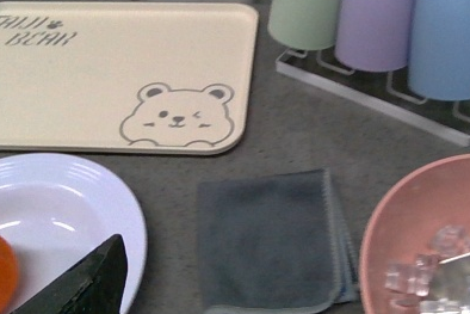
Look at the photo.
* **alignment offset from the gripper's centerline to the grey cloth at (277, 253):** 1 cm to the left and 19 cm down
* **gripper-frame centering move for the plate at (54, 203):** 20 cm to the left and 18 cm down
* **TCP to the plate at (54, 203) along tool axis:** 25 cm
